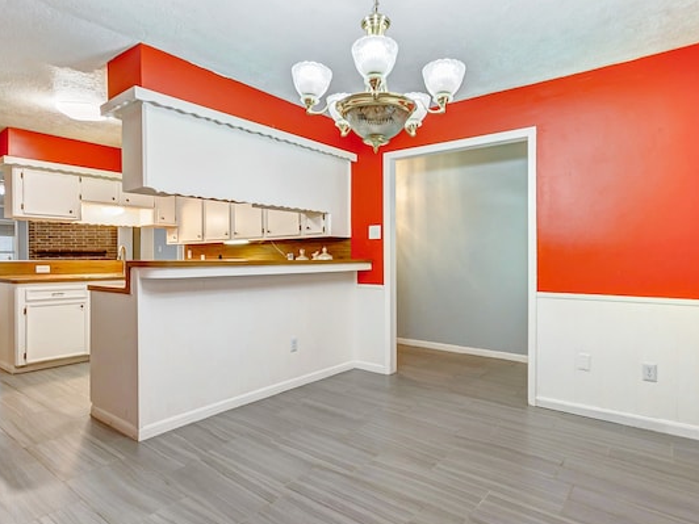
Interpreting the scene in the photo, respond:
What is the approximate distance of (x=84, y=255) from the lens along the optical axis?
793 cm

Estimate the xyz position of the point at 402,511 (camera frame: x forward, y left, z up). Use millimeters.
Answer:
(1829, -235, -1102)

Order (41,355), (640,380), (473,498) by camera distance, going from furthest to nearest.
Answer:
(41,355) > (640,380) > (473,498)

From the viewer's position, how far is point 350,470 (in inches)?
85.9

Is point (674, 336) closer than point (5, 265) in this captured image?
Yes

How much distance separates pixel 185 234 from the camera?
580 cm

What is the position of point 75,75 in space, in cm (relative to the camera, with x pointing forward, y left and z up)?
(311, 201, 137)

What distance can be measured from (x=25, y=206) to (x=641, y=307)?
5653 mm

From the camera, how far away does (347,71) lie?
2.96m

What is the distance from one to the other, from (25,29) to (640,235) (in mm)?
4022

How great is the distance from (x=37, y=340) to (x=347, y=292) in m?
3.14

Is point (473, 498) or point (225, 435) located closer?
point (473, 498)

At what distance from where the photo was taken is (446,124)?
3609 millimetres

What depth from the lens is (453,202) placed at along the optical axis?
4918 mm

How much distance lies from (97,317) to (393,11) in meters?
2.72

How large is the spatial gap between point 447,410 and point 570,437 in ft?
2.66

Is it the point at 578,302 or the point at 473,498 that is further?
the point at 578,302

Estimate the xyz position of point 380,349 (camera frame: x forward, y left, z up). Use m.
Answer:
(4.06, -0.30, -0.86)

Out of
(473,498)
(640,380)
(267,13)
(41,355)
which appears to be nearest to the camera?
(473,498)

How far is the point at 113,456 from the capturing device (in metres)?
2.35

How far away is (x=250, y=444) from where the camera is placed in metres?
2.49

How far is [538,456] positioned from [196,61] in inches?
128

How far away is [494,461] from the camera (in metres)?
2.26
